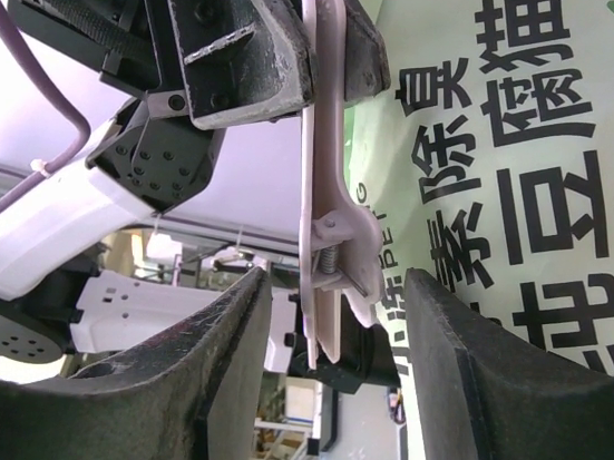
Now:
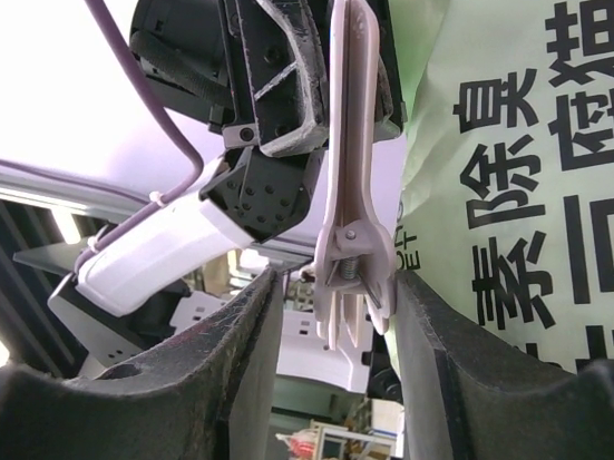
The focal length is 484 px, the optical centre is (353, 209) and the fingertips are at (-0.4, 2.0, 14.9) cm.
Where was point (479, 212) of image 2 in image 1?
[427, 188]
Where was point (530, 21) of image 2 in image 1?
[462, 14]
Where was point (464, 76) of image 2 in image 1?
[403, 63]
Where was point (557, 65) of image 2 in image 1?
[486, 54]
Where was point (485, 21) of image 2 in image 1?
[421, 12]
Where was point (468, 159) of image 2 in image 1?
[413, 140]
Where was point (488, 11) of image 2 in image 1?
[424, 2]
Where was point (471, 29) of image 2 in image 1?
[409, 19]
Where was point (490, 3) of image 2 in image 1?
out of view
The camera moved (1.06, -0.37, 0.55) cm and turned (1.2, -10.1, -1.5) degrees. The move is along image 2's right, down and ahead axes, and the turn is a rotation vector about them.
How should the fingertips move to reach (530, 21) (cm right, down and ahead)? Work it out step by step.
Same point in image 1: (462, 14)
Lens distortion: small
Without the rotation = (462, 14) rotated by (-1.2, 10.1, 1.5) degrees = (560, 19)
Shift in x = 560 − 530 = 30 px
Pixels from centre = 560 − 353 = 207 px
Depth = (focal length × move right − pixels from centre × move ahead) ÷ shift = (484 × 1.06 − 207 × 0.55) ÷ 30 = (513.04 − 113.85) ÷ 30 = 399.19 ÷ 30 = 13.3 cm
Right of the camera = (x − centre x) × depth ÷ focal length = (530 − 353) × 13.3 ÷ 484 = 4.9 cm
Down from the camera = (y − centre y) × depth ÷ focal length = (21 − 209) × 13.3 ÷ 484 = -5.2 cm
Offset = (right, down, depth) − fingertips = (4.9, -5.2, 13.3) − (-0.4, 2.0, 14.9) = (5.3, -7.2, -1.6) cm
Between the fingers? no
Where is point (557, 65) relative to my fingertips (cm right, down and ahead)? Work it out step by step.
Same point in image 1: (486, 54)
Lens distortion: small
Without the rotation = (486, 54) rotated by (-1.2, 10.1, 1.5) degrees = (586, 60)
Shift in x = 586 − 557 = 29 px
Pixels from centre = 586 − 353 = 233 px
Depth = (focal length × move right − pixels from centre × move ahead) ÷ shift = (484 × 1.06 − 233 × 0.55) ÷ 29 = (513.04 − 128.15) ÷ 29 = 384.89 ÷ 29 = 13.3 cm
Right of the camera = (x − centre x) × depth ÷ focal length = (557 − 353) × 13.3 ÷ 484 = 5.6 cm
Down from the camera = (y − centre y) × depth ÷ focal length = (65 − 209) × 13.3 ÷ 484 = -4.0 cm
Offset = (right, down, depth) − fingertips = (5.6, -4.0, 13.3) − (-0.4, 2.0, 14.9) = (6.0, -6.0, -1.6) cm
Between the fingers? no
